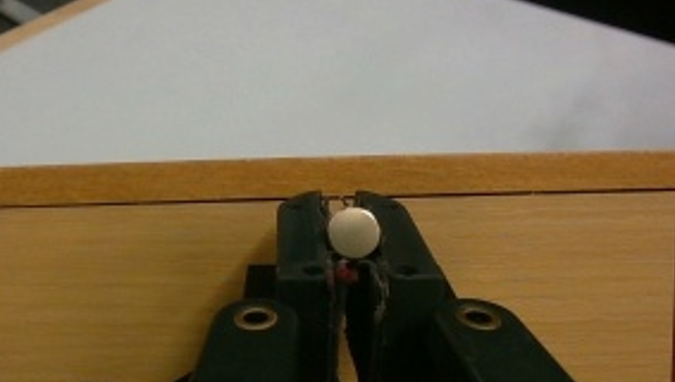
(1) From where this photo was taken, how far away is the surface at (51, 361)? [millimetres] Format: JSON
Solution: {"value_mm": 105}
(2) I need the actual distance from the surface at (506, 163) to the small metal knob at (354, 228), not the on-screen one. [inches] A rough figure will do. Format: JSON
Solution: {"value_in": 2}
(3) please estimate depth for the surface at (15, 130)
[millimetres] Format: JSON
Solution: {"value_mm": 300}
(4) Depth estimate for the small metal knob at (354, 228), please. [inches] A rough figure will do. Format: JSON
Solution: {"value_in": 3}
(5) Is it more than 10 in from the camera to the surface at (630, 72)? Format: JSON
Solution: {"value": true}
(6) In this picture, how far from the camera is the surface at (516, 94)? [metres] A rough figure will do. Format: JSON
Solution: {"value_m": 0.38}
